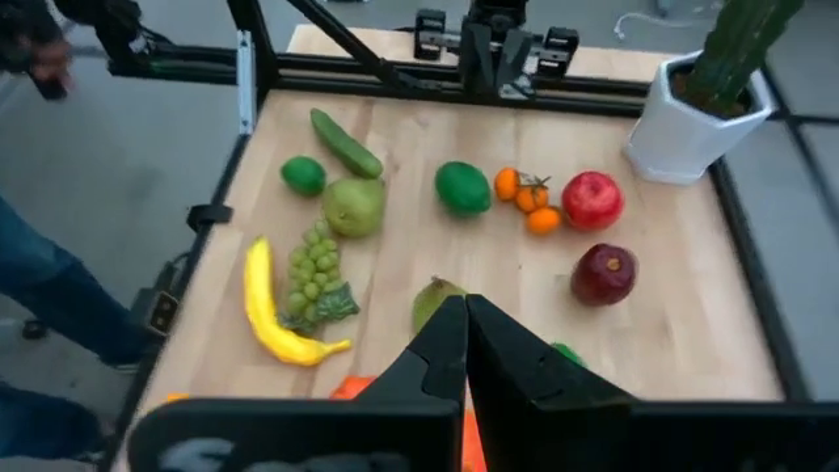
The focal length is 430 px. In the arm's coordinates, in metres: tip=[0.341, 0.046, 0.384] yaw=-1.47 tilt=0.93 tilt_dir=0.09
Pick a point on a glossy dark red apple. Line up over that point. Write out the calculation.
Glossy dark red apple: at (604, 274)
Spot straight below the gripper: (425, 459)
Gap right in the picture ≈ 0.200 m
Gap up in the picture ≈ 0.179 m
Picture right, in the arm's axes = (cos(yaw), sin(yaw)) = (cos(-1.47), sin(-1.47)) = (0.101, -0.995)
Picture up, in the arm's axes = (-sin(yaw), cos(yaw)) = (0.995, 0.101)
Move = gap right × picture right + gap up × picture up = 0.200 × (0.101, -0.995) + 0.179 × (0.995, 0.101) = (0.198, -0.181) m
New position = tip + move = (0.341, 0.046) + (0.198, -0.181) = (0.539, -0.135) m
Length of the move = √(0.198² + (-0.181)²) = 0.268 m
Already lined up (within 0.02 m)? 0.268 ≥ 0.02, so no
